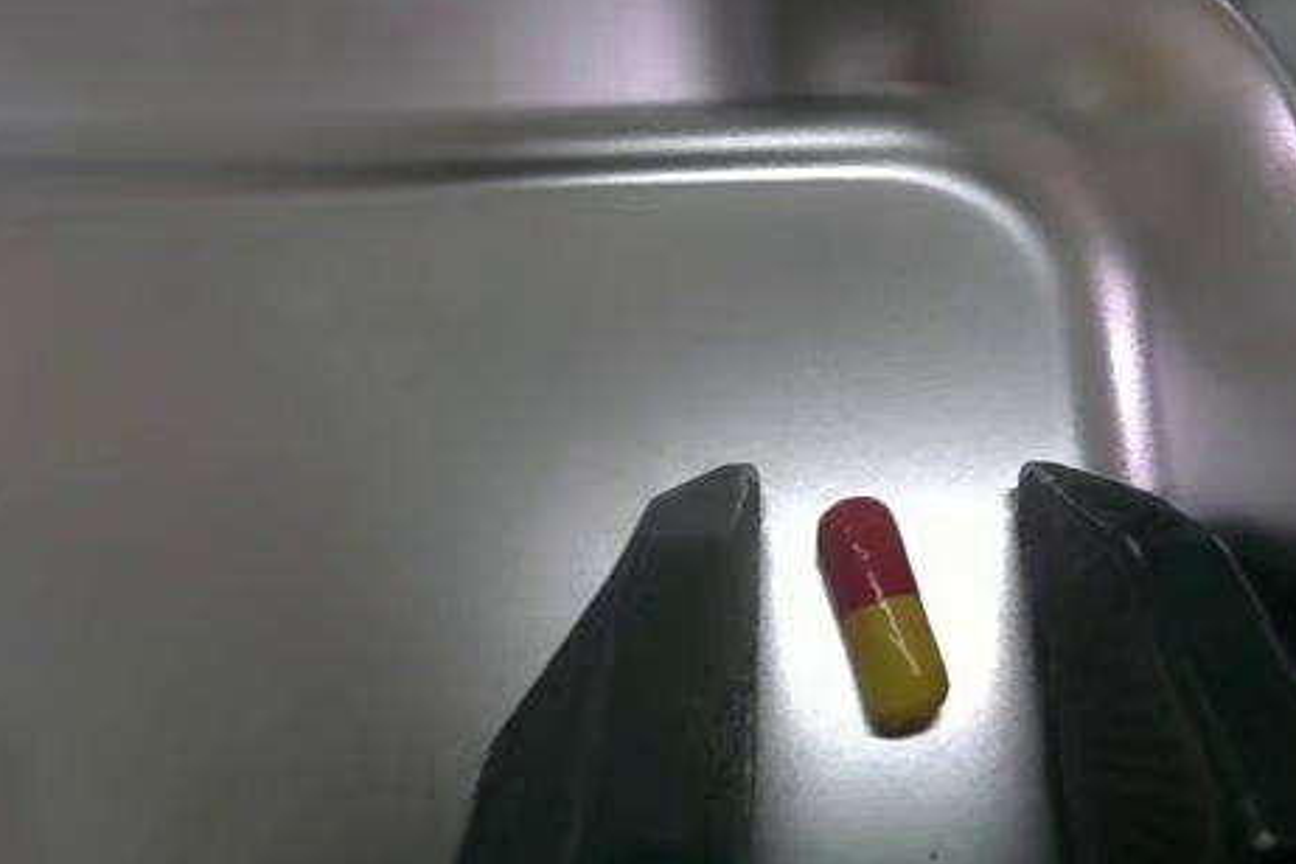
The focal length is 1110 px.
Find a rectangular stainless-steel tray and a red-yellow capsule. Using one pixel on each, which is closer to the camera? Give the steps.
Rectangular stainless-steel tray: at (391, 197), depth ≈ 12.5 cm
Red-yellow capsule: at (901, 683), depth ≈ 9.5 cm
Compare the depths: 9.5 < 12.5
Closer: red-yellow capsule
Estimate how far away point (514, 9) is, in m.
0.12
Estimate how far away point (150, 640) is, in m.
0.10
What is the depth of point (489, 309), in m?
0.12
